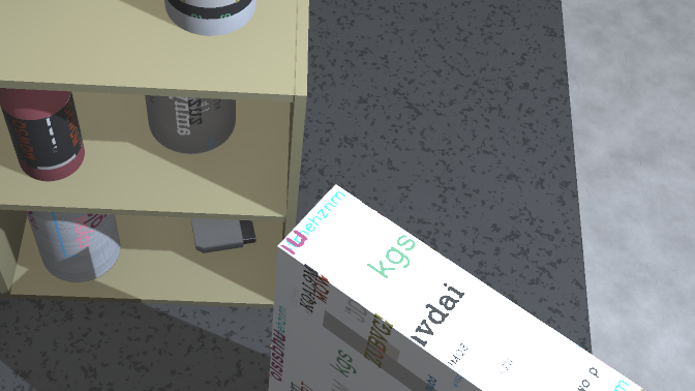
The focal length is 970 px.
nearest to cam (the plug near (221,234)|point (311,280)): Point (311,280)
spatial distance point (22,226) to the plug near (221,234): 17.0 cm
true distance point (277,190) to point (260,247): 14.3 cm
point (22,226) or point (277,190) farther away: Point (22,226)
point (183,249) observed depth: 83.5 cm
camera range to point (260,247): 84.3 cm
